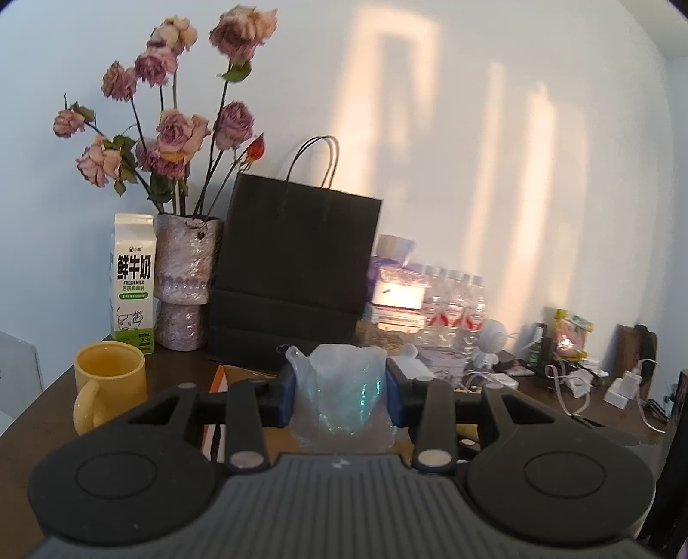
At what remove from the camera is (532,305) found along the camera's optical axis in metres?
0.780

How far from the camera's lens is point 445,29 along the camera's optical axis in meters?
0.577

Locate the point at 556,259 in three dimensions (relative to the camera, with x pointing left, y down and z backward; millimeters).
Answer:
(-612, -77, -766)

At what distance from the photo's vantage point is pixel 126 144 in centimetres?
41.0

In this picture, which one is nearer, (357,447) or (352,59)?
(357,447)

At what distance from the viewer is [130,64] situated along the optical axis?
0.473 m

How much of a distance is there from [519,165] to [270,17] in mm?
674

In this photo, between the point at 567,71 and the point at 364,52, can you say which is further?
the point at 567,71

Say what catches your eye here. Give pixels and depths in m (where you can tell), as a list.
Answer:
- dark wooden desk [26,413]
- mottled vase [185,267]: 0.489 m
- crumpled clear plastic bag [342,400]

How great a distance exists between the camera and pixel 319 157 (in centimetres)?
60.6

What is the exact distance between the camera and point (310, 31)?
53.7cm

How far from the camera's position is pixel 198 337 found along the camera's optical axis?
0.547 meters

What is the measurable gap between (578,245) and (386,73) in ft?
2.389

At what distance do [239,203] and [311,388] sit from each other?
1.471 feet

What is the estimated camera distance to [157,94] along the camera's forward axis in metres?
0.506

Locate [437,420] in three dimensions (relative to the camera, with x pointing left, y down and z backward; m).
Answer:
(-0.025, 0.034, -0.075)

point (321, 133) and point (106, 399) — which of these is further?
point (321, 133)

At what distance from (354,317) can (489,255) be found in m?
0.395
